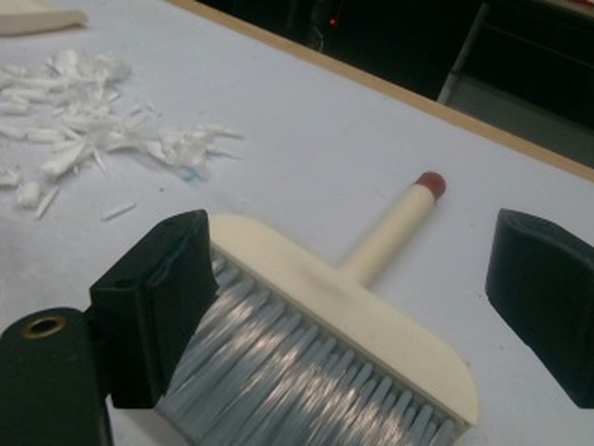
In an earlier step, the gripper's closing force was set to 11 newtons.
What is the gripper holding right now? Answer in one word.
Nothing
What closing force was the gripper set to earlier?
11 newtons
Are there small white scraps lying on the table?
Yes, there are small white scraps on the table.
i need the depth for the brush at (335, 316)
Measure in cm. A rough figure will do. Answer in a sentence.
Its depth is about 18 centimetres.
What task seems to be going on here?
The robot seems to be getting ready to pick up the brush and sweep up the white scraps.
